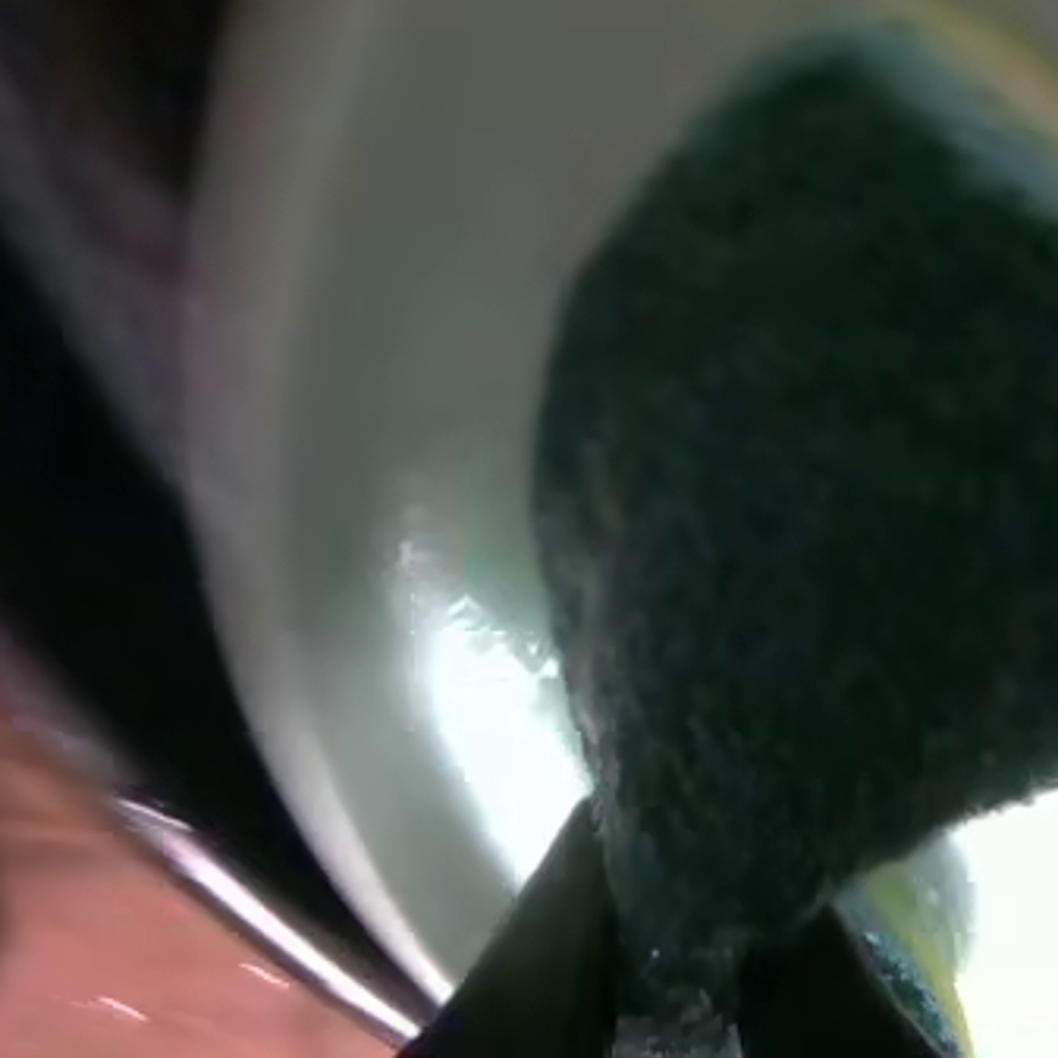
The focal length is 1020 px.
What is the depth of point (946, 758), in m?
0.084
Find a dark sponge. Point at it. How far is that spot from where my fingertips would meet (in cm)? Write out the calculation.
Where the fingertips would meet: pixel (666, 855), depth ≈ 9.5 cm
Dark sponge: pixel (918, 494), depth ≈ 8.8 cm
Forward = object depth - fingertip depth = 8.8 - 9.5 = -0.7 cm
Right of the fingertips ≈ 2.2 cm
Down from the fingertips ≈ -3.4 cm
Straight-line distance = √(forward² + right² + down²) = √((-0.7)² + 2.2² + (-3.4)²) = 4.1 cm
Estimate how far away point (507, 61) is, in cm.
8.4
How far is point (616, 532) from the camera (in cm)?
9.1
